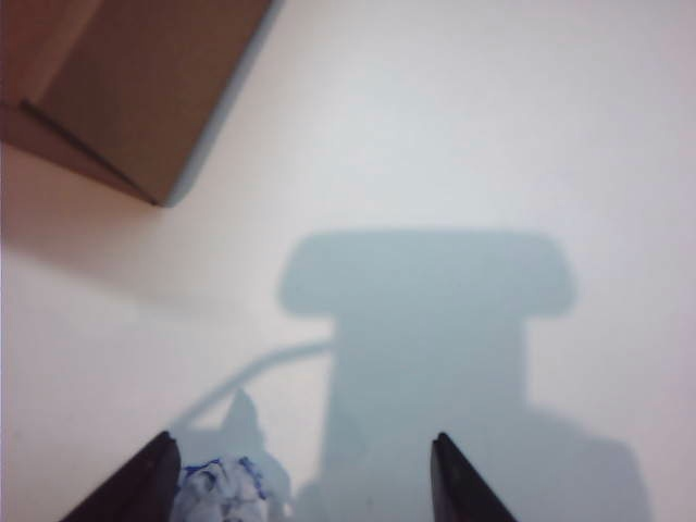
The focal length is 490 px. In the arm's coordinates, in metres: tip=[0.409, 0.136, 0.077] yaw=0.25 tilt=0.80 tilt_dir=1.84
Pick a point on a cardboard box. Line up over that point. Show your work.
Cardboard box: at (114, 84)
Going straight down, the gripper lands at: (327, 431)
Offset right in the picture ≈ -0.044 m
Offset up in the picture ≈ 0.075 m
Picture right, in the arm's axes = (cos(yaw), sin(yaw)) = (cos(0.25), sin(0.25)) = (0.969, 0.247)
Picture up, in the arm's axes = (-sin(yaw), cos(yaw)) = (-0.247, 0.969)
Move = offset right × picture right + offset up × picture up = -0.044 × (0.969, 0.247) + 0.075 × (-0.247, 0.969) = (-0.061, 0.062) m
New position = tip + move = (0.409, 0.136) + (-0.061, 0.062) = (0.348, 0.198) m
Length of the move = √((-0.061)² + 0.062²) = 0.087 m
Lined up before moving (within 0.02 m)? 0.087 ≥ 0.02, so no
